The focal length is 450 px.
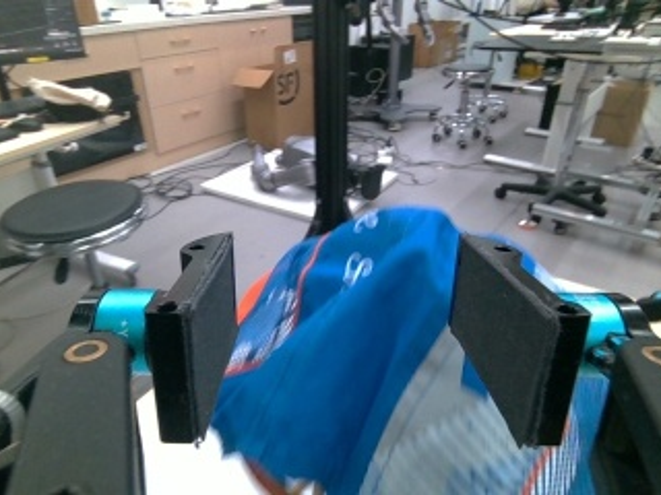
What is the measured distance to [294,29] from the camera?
10.870ft

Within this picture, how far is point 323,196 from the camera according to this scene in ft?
4.812

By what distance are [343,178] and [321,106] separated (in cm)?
23.8

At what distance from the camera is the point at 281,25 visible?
3.208 metres

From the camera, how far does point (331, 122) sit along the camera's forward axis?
1.358 meters

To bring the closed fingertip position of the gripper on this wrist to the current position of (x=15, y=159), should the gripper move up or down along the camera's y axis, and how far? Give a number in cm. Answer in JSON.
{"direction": "up", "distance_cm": 24.3}

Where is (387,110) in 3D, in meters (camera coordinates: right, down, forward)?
(0.437, -1.073, 3.537)

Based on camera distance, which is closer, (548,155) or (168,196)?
(168,196)

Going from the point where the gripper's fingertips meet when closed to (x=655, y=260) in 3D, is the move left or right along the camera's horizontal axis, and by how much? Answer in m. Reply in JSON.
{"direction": "right", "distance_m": 1.267}

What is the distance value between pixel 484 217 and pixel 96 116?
168.4 centimetres

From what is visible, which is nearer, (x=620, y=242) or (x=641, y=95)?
(x=620, y=242)

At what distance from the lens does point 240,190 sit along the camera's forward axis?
2382 mm

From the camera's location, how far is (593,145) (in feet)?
9.872

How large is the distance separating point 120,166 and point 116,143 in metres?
0.132

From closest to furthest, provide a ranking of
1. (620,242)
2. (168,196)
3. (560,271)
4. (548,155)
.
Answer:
(560,271), (620,242), (168,196), (548,155)

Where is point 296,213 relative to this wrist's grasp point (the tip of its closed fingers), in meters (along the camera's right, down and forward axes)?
(-0.169, -0.170, 2.032)

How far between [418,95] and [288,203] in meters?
2.211

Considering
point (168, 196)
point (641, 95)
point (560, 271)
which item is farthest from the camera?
point (641, 95)

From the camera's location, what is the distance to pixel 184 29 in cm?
261.3

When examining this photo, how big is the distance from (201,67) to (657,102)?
2902 millimetres

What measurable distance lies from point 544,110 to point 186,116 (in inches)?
96.19

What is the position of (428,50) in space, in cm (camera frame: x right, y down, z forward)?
(98.0, -198.9, 457.7)

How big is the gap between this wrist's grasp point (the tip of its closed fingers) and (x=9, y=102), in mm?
1820

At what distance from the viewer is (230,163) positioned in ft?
9.219

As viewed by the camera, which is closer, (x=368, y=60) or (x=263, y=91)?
(x=263, y=91)

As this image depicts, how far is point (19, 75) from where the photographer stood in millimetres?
1547

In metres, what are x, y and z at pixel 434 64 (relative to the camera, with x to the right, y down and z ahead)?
(1.083, -1.914, 4.759)
